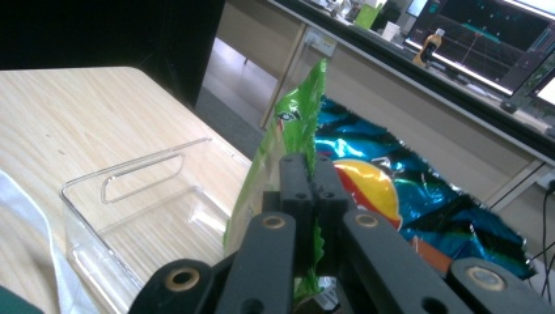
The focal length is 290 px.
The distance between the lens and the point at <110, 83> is 46 cm.
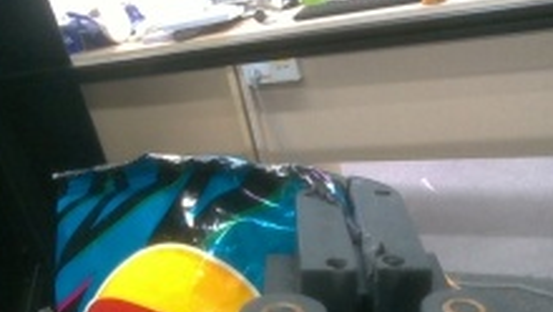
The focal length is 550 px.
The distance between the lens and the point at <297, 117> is 156 cm.
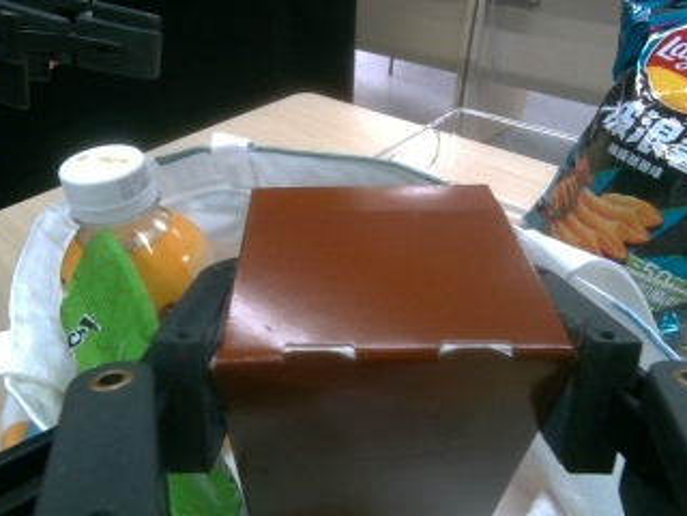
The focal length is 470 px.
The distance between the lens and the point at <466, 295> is 8 cm.
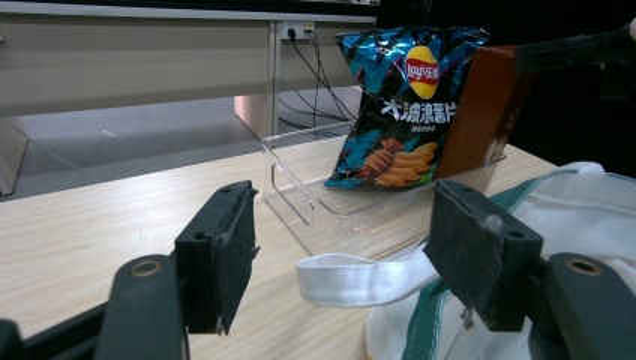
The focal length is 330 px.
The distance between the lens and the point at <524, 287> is 7 cm.
